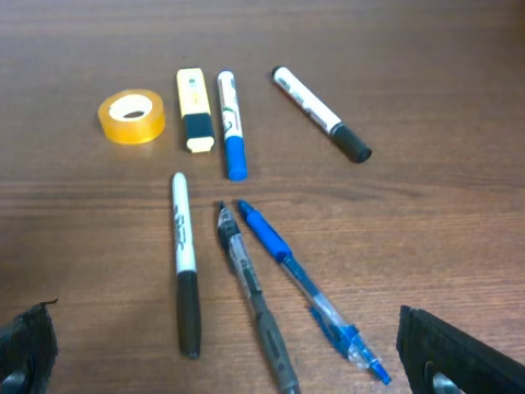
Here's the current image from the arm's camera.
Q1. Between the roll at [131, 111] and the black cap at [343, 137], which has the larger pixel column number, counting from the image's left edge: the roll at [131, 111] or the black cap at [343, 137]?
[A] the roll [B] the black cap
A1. [B]

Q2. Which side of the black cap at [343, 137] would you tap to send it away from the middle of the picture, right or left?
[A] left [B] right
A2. [A]

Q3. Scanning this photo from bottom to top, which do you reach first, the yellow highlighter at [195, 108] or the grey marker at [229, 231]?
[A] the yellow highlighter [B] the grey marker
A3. [B]

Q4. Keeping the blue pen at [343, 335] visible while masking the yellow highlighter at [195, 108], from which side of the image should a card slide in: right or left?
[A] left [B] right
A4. [A]

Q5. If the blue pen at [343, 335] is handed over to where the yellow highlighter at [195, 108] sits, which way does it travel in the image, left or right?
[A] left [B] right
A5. [A]

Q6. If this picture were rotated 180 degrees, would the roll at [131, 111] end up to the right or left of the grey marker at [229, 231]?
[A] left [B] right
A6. [B]

